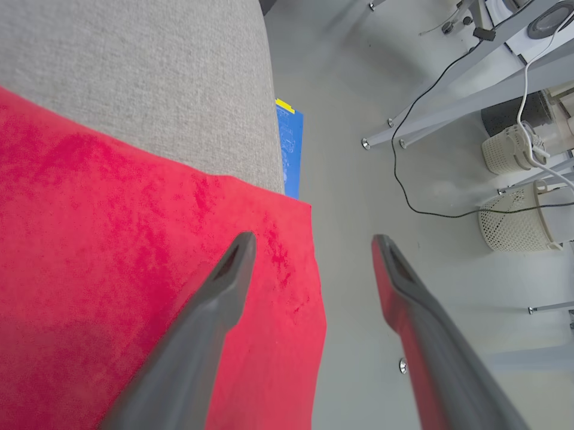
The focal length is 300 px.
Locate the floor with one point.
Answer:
(350, 150)

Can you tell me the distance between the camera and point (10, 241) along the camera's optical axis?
0.389ft

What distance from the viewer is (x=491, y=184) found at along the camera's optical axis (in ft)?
5.787

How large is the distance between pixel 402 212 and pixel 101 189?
112.3cm

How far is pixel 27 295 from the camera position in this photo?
118 millimetres

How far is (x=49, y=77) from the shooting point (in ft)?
0.471

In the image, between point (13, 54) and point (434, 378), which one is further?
point (13, 54)

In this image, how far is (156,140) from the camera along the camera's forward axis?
0.174m

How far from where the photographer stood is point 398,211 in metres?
1.107

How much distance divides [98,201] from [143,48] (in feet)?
0.351

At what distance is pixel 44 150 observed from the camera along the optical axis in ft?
0.435

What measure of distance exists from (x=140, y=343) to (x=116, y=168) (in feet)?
0.280

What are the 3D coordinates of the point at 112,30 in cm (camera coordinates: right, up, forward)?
(-10.3, 10.9, 17.3)

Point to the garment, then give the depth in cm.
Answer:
(70, 239), 12.8 cm

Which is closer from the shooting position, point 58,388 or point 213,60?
point 58,388

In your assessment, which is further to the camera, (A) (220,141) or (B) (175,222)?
(A) (220,141)

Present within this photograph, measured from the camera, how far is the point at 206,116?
20.2 centimetres

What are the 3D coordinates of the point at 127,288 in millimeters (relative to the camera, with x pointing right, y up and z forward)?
(-74, -34, 139)

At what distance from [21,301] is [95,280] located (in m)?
0.026
